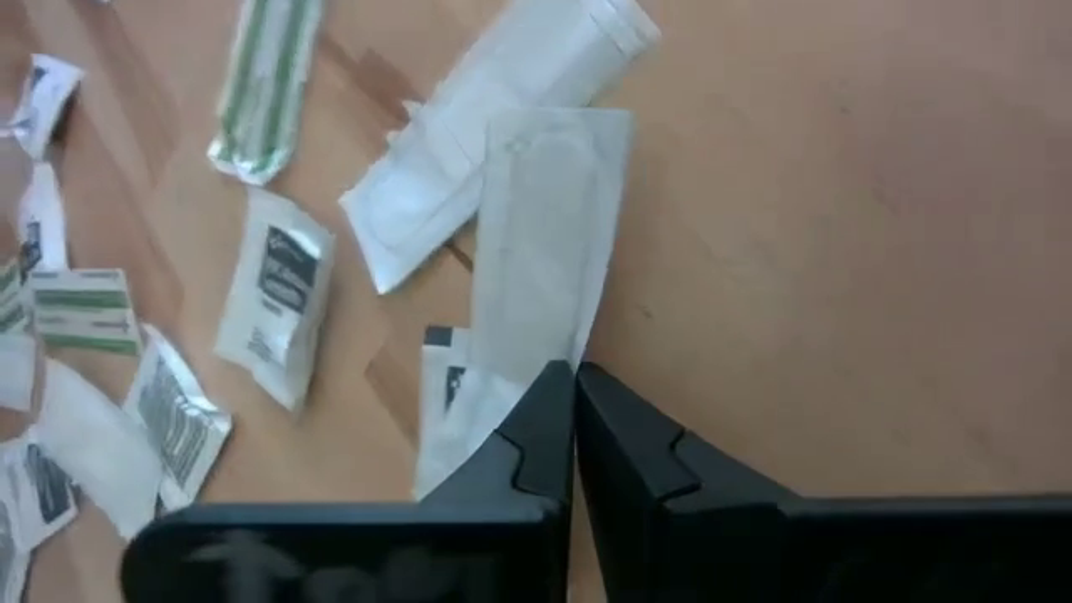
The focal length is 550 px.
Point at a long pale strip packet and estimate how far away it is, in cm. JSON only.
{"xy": [556, 170], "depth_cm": 11.2}
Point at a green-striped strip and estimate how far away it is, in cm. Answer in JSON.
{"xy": [118, 345], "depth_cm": 21.3}
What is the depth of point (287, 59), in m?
0.17
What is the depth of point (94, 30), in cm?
24.3
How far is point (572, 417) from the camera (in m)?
0.08
